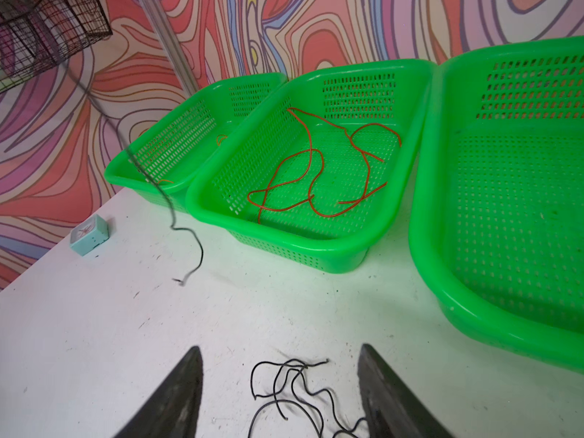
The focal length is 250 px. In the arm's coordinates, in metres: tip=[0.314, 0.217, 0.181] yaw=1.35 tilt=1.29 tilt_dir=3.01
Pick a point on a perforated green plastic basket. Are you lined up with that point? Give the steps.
Perforated green plastic basket: pixel (525, 227)
Where the gripper would land if lowered vertically: (329, 430)
Offset right in the image ≈ 0.233 m
Offset up in the image ≈ 0.146 m
Image right, in the arm's axes = (cos(yaw), sin(yaw)) = (cos(1.35), sin(1.35)) = (0.219, 0.976)
Image up, in the arm's axes = (-sin(yaw), cos(yaw)) = (-0.976, 0.219)
Move = offset right × image right + offset up × image up = 0.233 × (0.219, 0.976) + 0.146 × (-0.976, 0.219) = (-0.091, 0.259) m
Target = tip + move = (0.314, 0.217) + (-0.091, 0.259) = (0.223, 0.476) m
Length of the move = √((-0.091)² + 0.259²) = 0.275 m
Lined up (within 0.02 m)? 0.275 ≥ 0.02, so no
